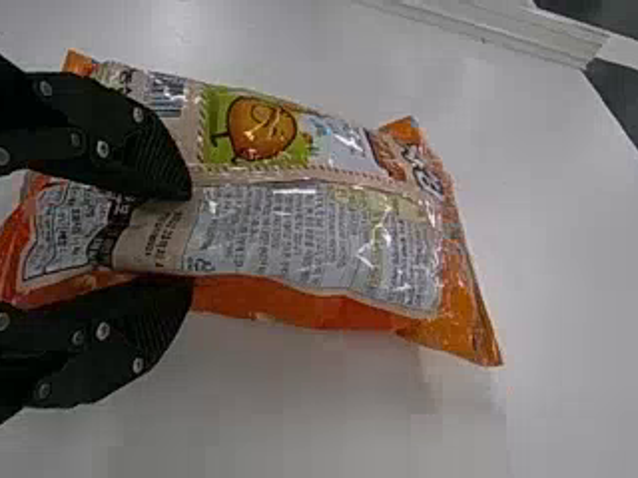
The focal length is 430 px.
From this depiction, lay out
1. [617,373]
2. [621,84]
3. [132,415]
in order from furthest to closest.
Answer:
1. [621,84]
2. [617,373]
3. [132,415]

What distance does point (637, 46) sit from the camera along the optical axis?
10.254ft

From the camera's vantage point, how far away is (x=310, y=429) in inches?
7.65

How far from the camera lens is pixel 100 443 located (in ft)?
0.564

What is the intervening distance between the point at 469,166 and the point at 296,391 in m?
0.238

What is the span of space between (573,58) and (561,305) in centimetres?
40.3

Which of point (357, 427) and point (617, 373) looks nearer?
point (357, 427)

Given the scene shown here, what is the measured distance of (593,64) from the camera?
104.90 inches

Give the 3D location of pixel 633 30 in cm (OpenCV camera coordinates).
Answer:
(248.9, -165.4, 333.3)

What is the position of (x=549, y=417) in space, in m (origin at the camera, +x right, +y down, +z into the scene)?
(0.123, 0.096, 0.227)

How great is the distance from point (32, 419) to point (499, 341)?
0.231m

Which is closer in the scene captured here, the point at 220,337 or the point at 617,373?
the point at 220,337

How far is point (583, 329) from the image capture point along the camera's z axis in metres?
0.272

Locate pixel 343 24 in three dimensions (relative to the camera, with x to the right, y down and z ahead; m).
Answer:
(0.026, -0.222, 0.445)

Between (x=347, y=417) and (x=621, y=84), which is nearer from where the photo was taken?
(x=347, y=417)

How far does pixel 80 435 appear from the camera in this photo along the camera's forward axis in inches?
6.76

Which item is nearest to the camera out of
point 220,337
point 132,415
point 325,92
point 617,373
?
point 132,415

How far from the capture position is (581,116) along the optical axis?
1.502 feet

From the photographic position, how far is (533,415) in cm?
22.6

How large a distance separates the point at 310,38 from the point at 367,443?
35.8 centimetres

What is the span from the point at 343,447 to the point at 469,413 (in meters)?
0.070

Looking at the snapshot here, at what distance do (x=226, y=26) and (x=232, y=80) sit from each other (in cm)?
8.1

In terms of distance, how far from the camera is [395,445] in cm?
19.9
